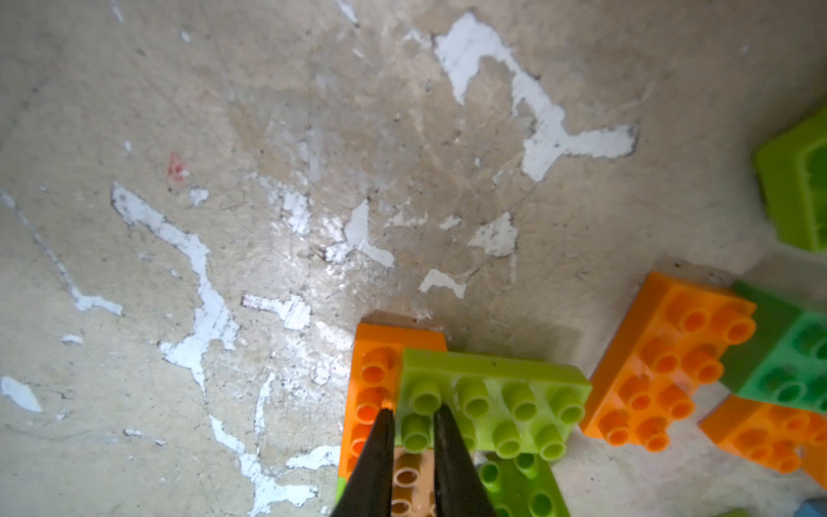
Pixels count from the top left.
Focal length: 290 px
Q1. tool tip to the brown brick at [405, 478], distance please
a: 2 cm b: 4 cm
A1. a

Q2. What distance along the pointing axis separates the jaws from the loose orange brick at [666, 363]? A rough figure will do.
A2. 1 cm

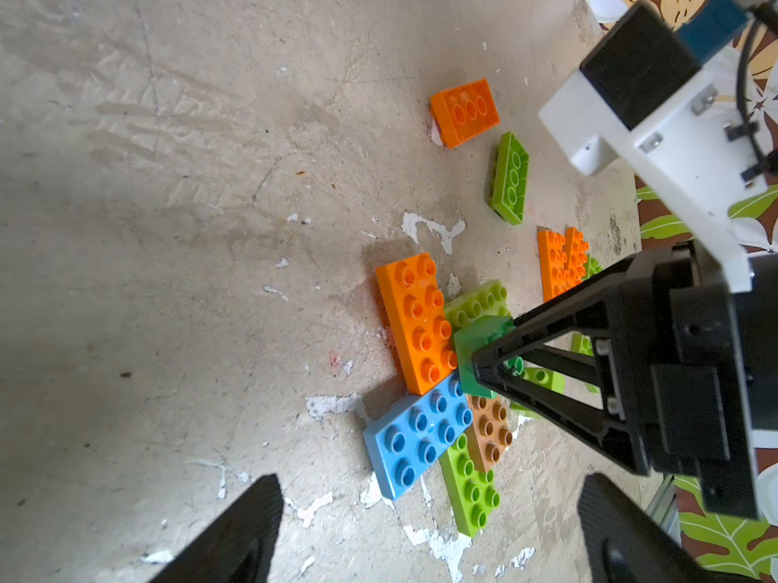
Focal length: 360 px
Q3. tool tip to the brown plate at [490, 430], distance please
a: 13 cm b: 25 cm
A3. a

